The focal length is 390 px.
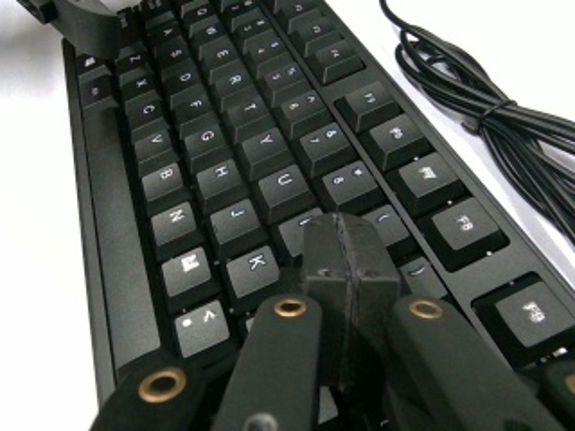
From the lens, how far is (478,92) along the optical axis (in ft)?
0.47

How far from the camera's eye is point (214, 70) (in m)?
0.17

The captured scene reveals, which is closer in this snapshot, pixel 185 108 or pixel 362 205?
pixel 362 205

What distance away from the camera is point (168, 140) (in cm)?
15.1

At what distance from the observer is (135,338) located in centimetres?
11.4

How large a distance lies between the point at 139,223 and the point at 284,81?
0.08m

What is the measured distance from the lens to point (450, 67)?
0.546 feet

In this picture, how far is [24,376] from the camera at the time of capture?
0.438 ft

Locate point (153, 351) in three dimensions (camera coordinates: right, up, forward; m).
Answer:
(-0.038, -0.038, 0.111)

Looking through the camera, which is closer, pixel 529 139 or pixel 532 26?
pixel 529 139

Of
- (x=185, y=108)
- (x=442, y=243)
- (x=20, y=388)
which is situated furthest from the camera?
(x=185, y=108)

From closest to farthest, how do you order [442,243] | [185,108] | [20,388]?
[442,243]
[20,388]
[185,108]

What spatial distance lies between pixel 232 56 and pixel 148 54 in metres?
0.05

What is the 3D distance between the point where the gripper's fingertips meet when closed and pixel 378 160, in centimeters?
3.5

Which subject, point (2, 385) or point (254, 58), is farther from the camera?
point (254, 58)

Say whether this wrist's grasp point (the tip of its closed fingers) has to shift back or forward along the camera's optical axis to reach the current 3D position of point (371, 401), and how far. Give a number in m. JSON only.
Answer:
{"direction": "back", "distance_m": 0.035}

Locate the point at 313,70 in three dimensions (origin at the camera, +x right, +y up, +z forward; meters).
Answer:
(0.011, 0.059, 0.158)

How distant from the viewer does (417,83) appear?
16.7 cm

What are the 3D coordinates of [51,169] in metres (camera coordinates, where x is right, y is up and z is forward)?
(-0.109, 0.021, 0.182)

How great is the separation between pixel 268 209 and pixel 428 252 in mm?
51

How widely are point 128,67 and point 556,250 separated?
0.19 metres

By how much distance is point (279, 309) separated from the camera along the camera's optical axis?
6.8 cm

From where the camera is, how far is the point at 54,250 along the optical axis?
0.519 ft

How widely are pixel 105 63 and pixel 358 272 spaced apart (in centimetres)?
17.3

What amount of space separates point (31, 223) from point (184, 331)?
0.337ft

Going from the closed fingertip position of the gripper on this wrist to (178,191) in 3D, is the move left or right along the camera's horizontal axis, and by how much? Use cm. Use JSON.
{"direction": "left", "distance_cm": 4.9}

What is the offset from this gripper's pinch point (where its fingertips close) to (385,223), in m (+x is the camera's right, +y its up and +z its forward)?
(0.017, 0.004, 0.001)
